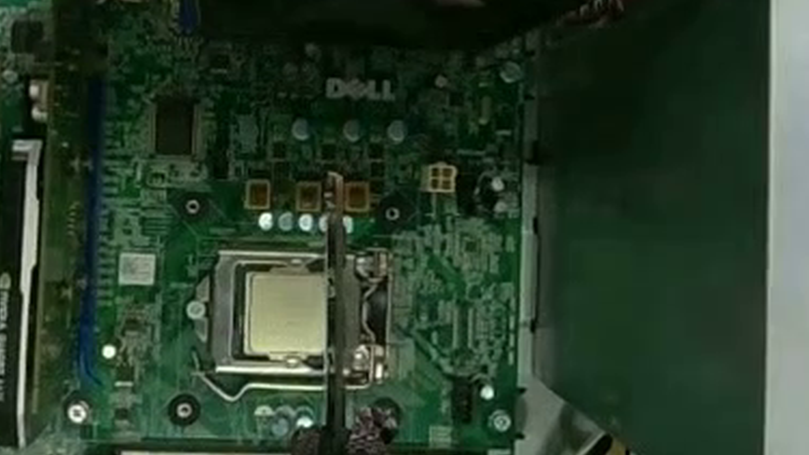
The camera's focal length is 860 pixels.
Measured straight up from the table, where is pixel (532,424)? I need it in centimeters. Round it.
0 centimeters.

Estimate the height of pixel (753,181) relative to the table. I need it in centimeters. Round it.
15 centimeters.

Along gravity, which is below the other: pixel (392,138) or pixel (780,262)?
Pixel (392,138).

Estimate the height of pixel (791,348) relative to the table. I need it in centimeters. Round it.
15 centimeters.

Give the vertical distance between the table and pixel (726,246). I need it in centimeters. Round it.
13 centimeters.

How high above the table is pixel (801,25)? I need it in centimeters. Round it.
15 centimeters.

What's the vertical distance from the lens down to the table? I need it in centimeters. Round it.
33 centimeters.

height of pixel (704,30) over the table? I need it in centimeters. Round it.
12 centimeters.

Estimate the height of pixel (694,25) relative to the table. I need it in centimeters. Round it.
12 centimeters.

